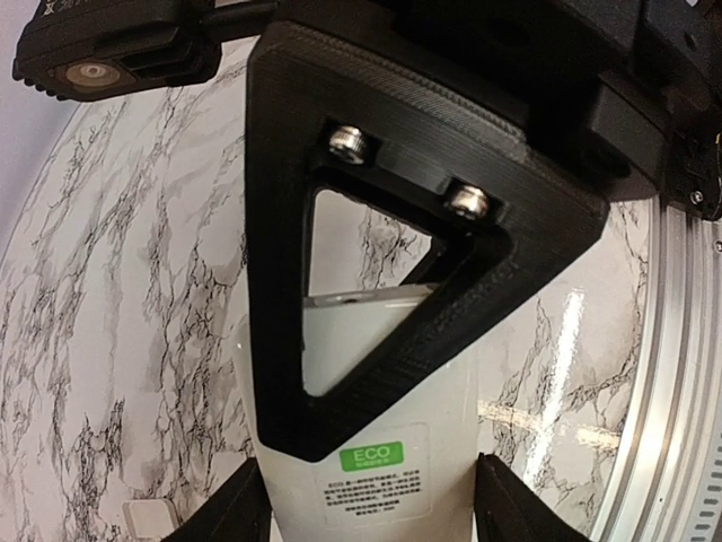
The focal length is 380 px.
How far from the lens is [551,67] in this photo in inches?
1.69

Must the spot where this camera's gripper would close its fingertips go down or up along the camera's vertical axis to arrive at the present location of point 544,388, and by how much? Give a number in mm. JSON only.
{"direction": "down", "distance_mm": 21}

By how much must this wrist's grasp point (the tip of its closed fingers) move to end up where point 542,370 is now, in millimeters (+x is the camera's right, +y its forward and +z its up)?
(117, 142, -9)

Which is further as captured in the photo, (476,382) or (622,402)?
(622,402)

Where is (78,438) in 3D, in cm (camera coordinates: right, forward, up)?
(-27.6, 26.9, -15.2)

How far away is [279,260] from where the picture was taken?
2.43 inches

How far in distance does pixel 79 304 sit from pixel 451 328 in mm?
387

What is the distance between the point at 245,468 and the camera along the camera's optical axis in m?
0.084

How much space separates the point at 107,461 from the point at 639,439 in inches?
16.98

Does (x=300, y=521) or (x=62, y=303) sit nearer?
(x=300, y=521)

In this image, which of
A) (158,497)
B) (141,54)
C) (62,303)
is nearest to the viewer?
(141,54)

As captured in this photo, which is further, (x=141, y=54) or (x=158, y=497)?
(x=158, y=497)

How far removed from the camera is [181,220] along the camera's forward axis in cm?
31.1

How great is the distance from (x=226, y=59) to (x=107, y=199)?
206 millimetres

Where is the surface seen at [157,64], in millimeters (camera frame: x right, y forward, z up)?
(-51, 73, 52)

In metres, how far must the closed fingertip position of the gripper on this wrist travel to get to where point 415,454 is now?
0.019

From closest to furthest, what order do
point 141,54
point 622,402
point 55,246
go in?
point 141,54
point 622,402
point 55,246

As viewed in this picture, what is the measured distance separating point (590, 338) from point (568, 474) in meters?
0.097

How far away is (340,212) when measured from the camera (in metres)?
0.289

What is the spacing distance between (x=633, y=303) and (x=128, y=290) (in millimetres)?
421

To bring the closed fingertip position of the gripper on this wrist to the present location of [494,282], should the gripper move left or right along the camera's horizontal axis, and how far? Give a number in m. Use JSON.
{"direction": "right", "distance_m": 0.021}

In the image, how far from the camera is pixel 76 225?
1.107ft

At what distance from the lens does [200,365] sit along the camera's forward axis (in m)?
0.271

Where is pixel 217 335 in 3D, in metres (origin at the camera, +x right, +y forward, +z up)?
(-0.116, 0.275, -0.044)

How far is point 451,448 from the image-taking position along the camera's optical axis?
0.084 m

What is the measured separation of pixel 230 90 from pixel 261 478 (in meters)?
0.381

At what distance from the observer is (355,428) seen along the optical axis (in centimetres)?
7.4
